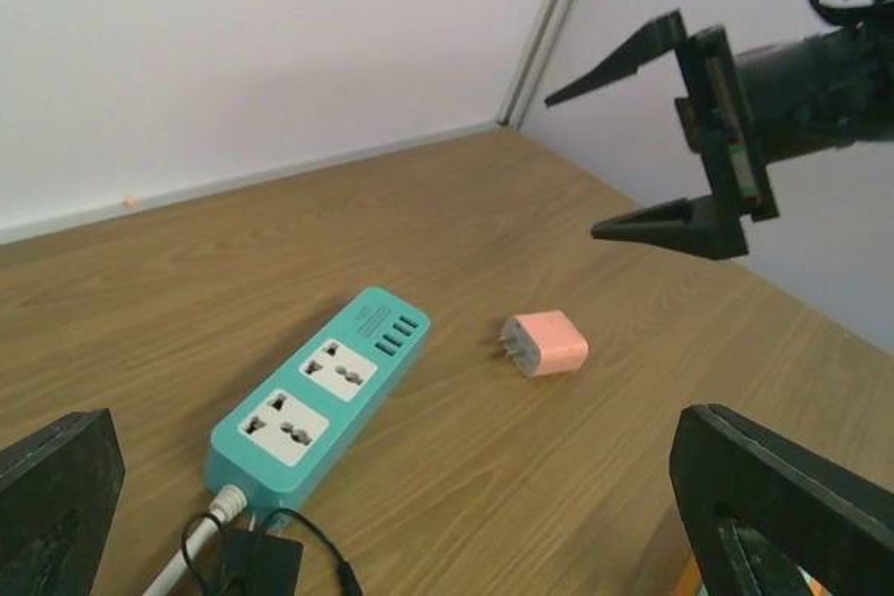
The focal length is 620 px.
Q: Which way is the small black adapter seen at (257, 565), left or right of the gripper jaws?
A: left
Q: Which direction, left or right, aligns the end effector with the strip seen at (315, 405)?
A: left
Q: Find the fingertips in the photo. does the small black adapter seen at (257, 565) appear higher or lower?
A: lower
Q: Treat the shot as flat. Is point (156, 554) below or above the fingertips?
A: below
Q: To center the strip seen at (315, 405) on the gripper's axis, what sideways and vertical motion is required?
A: 1.5 inches left / 5.7 inches down
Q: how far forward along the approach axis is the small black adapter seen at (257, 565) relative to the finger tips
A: 3.6 inches
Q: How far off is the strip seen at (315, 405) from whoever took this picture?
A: 12.3 inches
